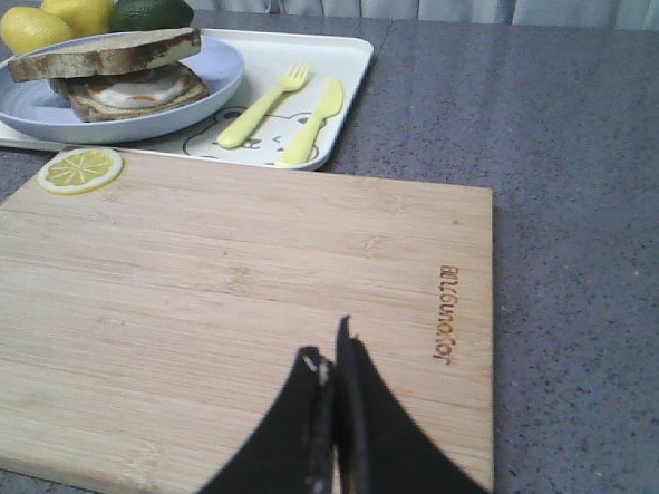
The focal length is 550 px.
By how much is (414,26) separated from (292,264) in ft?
1.480

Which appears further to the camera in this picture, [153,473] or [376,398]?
[153,473]

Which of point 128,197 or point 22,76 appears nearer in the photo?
point 128,197

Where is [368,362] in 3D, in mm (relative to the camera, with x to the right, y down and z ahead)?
(7, 22, 103)

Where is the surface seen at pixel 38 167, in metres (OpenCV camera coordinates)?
(-0.233, -0.063, 0.439)

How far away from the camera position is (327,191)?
37.9 cm

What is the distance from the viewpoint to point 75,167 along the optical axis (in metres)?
0.403

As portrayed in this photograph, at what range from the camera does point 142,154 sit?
0.421 m

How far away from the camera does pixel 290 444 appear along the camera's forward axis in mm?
78

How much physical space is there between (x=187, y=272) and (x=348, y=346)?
228 millimetres

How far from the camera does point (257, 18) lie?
2.289 feet

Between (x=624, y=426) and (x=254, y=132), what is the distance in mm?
342

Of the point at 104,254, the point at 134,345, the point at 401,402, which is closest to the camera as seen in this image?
the point at 401,402

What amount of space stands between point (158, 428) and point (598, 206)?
0.317 metres

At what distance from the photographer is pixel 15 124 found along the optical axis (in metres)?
0.425

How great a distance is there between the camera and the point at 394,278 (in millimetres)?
314

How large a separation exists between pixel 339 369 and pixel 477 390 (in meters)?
0.176

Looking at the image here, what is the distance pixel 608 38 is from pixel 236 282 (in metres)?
0.535

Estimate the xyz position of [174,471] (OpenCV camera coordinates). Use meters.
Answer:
(-0.065, 0.093, 0.232)

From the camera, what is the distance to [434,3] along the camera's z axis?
660mm

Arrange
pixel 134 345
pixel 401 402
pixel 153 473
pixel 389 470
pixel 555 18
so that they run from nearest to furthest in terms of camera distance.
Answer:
pixel 389 470 < pixel 153 473 < pixel 401 402 < pixel 134 345 < pixel 555 18

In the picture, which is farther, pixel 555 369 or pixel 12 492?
pixel 555 369

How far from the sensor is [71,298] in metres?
0.309
